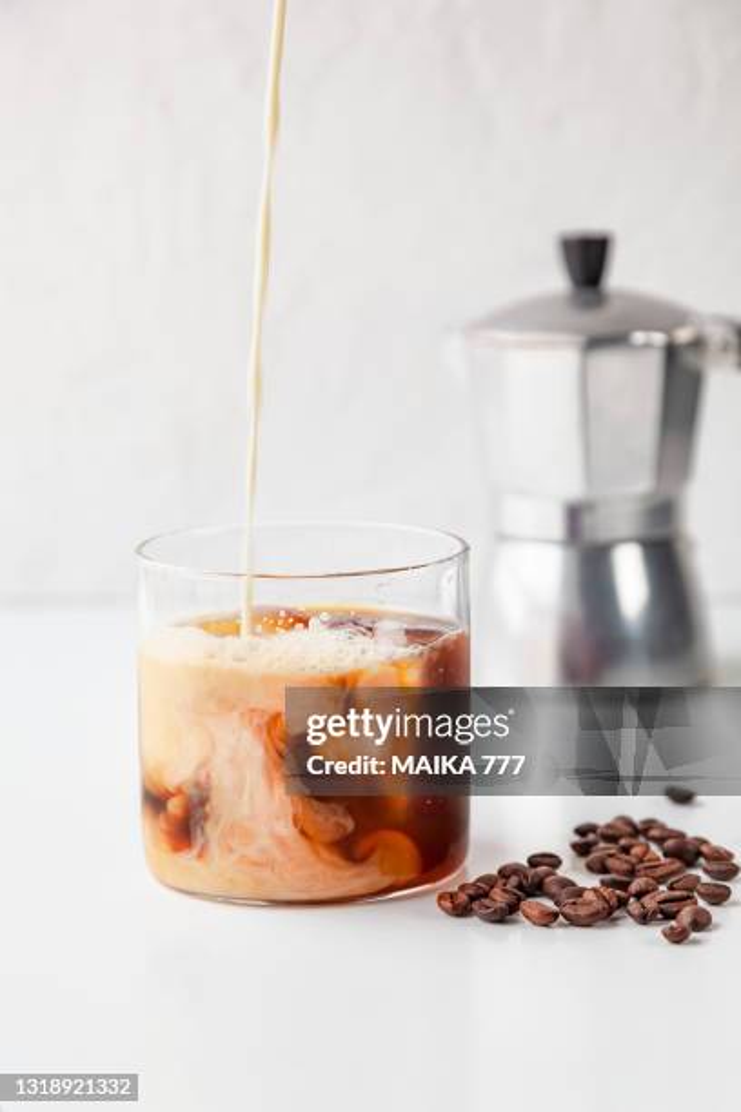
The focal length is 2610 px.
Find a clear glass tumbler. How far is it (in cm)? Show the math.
Position in the image: (244, 704)
Opposite edges: (262, 900), (316, 522)
Size in the image = √((316 - 262)² + (900 - 522)²) = 382 px
Real size ≈ 9.4 cm
Depth = focal length × real size / size in the image = 2610 × 9.4 / 382 = 64.2 cm
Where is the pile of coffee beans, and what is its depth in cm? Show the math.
Position in the image: (623, 880)
Opposite edges: (438, 898), (736, 869)
Size in the image = √((736 - 438)² + (898 - 869)²) = 299 px
Real size ≈ 7.5 cm
Depth = focal length × real size / size in the image = 2610 × 7.5 / 299 = 65.5 cm
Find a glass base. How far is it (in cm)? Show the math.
Position in the image: (324, 903)
Opposite edges: (157, 882), (462, 871)
Size in the image = √((462 - 157)² + (882 - 871)²) = 305 px
Real size ≈ 7.7 cm
Depth = focal length × real size / size in the image = 2610 × 7.7 / 305 = 65.9 cm
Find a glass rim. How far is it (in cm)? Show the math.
Position in the image: (298, 522)
Opposite edges: (135, 551), (469, 547)
Size in the image = √((469 - 135)² + (551 - 547)²) = 334 px
Real size ≈ 8.5 cm
Depth = focal length × real size / size in the image = 2610 × 8.5 / 334 = 66.4 cm
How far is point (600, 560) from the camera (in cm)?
84.9
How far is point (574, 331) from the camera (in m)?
0.831
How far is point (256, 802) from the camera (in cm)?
63.0
